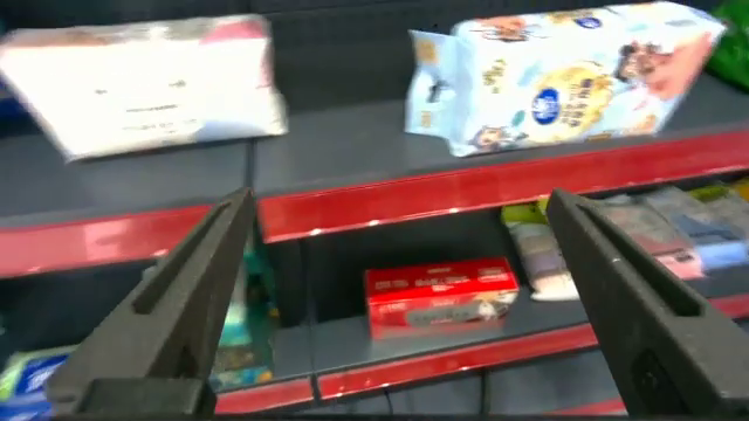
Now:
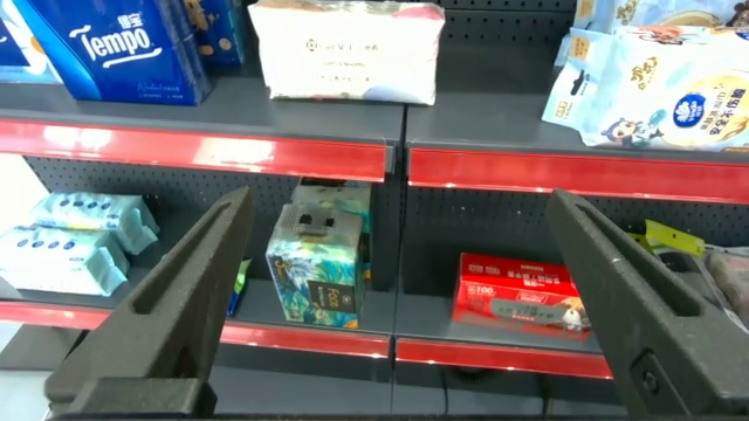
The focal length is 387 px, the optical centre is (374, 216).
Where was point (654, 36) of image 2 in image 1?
[498, 33]
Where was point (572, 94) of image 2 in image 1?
[431, 102]
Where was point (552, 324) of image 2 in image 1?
[470, 319]
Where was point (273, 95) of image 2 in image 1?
[73, 157]
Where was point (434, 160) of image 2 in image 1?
[291, 208]
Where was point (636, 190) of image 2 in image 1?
[514, 194]
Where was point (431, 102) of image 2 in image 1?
[281, 131]
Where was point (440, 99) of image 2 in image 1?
[292, 124]
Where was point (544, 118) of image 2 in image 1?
[409, 130]
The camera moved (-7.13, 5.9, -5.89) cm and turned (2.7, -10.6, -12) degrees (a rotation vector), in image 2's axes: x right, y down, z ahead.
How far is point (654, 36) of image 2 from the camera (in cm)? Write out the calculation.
Same point in image 1: (498, 33)
Lens distortion: small
With the camera's turn undone = (498, 33) rotated by (-2.7, 10.6, 12) degrees = (616, 79)
Disparity in y = 79 - 36 = 43 px
Pixels from centre = 79 - 216 = -137 px
Depth = (focal length * move down - pixels from centre * move ahead) / disparity = (387 * 5.9 - (-137) * (-5.89)) / 43 = (2283.3 - 806.93) / 43 = 1476.37 / 43 = 34.3 cm
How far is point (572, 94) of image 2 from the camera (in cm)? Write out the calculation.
Same point in image 1: (431, 102)
Lens distortion: small
With the camera's turn undone = (431, 102) rotated by (-2.7, 10.6, 12) degrees = (527, 139)
Disparity in x = 527 - 572 = -45 px
Pixels from centre = 527 - 374 = 153 px
Depth = (focal length * move right - pixels from centre * move ahead) / disparity = (387 * (-7.13) - 153 * (-5.89)) / (-45) = (-2759.31 - (-901.17)) / (-45) = -1858.14 / (-45) = 41.3 cm
